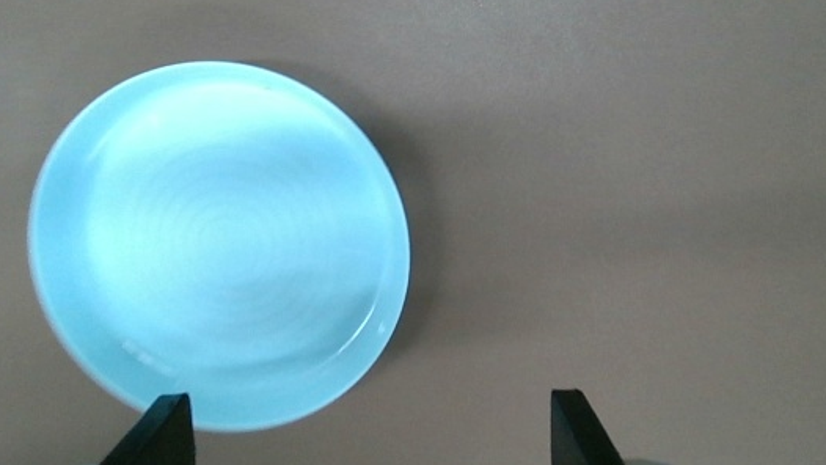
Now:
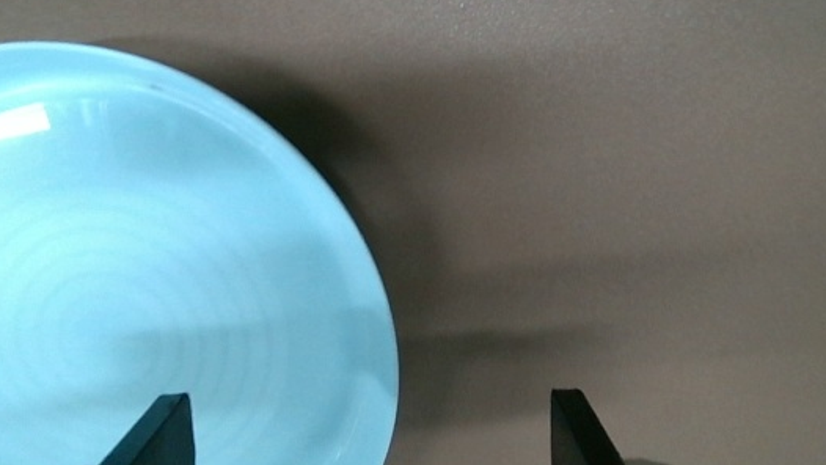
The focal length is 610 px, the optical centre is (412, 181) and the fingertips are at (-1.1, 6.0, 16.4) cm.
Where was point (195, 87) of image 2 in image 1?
[308, 94]
